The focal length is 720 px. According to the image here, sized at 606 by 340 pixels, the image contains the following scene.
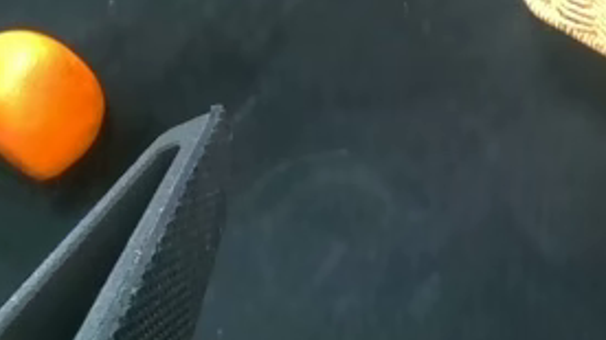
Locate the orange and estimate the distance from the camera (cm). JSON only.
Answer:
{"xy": [20, 102], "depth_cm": 36.0}

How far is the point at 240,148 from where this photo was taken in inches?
13.92

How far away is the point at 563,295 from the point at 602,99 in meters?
0.084

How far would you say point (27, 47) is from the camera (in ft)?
1.207

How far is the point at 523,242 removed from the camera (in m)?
0.269

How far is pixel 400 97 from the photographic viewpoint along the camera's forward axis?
0.323m

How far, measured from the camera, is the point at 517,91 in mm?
298

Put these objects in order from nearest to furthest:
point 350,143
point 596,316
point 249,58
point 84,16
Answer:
point 596,316 < point 350,143 < point 249,58 < point 84,16

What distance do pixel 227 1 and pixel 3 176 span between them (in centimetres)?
15.2

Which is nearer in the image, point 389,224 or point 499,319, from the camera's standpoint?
point 499,319

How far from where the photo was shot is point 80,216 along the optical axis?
378mm

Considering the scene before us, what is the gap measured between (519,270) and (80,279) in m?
0.203

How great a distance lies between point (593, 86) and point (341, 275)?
132 millimetres

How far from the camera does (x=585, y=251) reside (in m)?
0.256

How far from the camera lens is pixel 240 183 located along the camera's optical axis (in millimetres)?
344

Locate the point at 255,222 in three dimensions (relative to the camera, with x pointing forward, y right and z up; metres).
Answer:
(0.329, -0.019, -0.024)

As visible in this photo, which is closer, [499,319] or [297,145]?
[499,319]

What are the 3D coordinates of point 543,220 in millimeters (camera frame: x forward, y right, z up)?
(269, 94, -20)
